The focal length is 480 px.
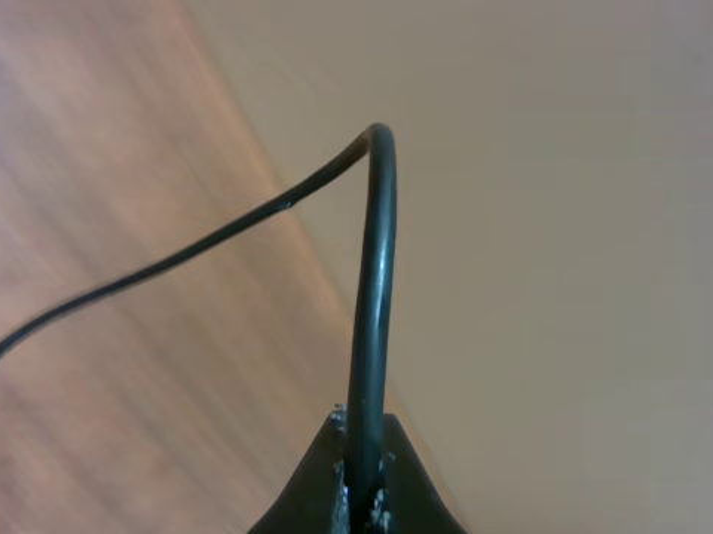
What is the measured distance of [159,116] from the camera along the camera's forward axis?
44.2 centimetres

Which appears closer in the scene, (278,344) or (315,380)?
(278,344)

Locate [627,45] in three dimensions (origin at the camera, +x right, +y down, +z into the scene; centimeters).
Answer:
(20.8, -17.1, 36.3)

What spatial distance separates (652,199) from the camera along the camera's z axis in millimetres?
408

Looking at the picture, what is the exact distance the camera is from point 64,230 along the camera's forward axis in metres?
0.349

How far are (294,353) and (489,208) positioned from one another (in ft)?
0.816

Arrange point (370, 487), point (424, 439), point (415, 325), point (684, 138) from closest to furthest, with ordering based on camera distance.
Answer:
point (370, 487), point (684, 138), point (415, 325), point (424, 439)

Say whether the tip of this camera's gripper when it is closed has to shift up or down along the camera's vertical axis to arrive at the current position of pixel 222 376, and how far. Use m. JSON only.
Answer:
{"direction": "down", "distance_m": 0.063}

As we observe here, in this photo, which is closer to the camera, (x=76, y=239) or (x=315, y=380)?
(x=76, y=239)

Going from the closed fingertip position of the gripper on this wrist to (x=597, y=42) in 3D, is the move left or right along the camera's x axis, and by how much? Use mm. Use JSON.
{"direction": "right", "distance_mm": 188}

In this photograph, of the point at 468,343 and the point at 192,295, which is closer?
the point at 192,295

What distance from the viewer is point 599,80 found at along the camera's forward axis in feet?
1.252

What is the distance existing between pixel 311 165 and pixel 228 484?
0.325 metres

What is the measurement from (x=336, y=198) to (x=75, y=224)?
0.859ft

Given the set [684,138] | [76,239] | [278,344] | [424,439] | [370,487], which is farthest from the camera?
[424,439]

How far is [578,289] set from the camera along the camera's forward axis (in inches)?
18.63

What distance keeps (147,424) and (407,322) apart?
31.2 centimetres

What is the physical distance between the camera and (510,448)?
0.611 metres

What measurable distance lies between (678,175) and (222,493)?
18.21 inches

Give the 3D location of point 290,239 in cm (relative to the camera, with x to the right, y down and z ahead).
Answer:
(-7.4, -3.1, 54.7)

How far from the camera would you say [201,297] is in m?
0.431

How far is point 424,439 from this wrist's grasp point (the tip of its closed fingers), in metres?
0.614

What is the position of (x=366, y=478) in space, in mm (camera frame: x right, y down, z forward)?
(2, 34, 76)

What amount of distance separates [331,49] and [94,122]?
8.61 inches

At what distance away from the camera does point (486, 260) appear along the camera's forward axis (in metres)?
0.499

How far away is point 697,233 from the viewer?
40.8 centimetres

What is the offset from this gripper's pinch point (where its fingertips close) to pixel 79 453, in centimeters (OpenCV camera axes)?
(-18.6, 9.0, 22.6)
